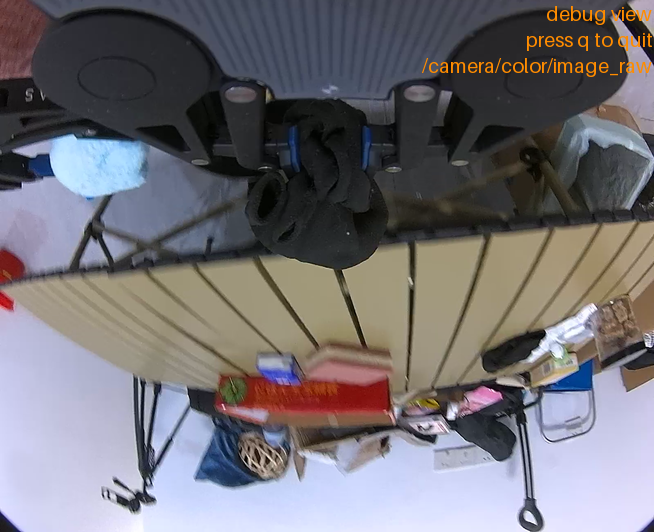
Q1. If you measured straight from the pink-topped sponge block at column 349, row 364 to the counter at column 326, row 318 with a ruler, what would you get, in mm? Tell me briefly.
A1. Roughly 84 millimetres in a straight line.

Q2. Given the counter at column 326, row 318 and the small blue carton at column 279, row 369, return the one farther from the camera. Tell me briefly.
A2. the small blue carton

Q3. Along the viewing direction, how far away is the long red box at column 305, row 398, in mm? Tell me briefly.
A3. Roughly 487 millimetres.

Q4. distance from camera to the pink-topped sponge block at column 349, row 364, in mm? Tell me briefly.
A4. 361 millimetres from the camera.

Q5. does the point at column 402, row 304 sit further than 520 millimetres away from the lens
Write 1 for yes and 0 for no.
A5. 0

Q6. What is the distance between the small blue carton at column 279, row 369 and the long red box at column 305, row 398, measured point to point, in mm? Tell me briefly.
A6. ~121 millimetres

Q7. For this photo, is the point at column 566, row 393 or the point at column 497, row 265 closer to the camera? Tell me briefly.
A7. The point at column 497, row 265 is in front.

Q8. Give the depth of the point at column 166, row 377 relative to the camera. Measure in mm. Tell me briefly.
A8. Looks like 656 millimetres.

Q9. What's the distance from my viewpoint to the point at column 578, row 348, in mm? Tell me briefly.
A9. The camera is 481 millimetres from the point at column 578, row 348.

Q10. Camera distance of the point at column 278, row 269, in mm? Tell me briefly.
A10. Maybe 245 millimetres.

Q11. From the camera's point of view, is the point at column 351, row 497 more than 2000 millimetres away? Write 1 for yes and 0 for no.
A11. 0

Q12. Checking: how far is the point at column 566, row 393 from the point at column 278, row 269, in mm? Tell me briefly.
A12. Straight line: 1374 millimetres.

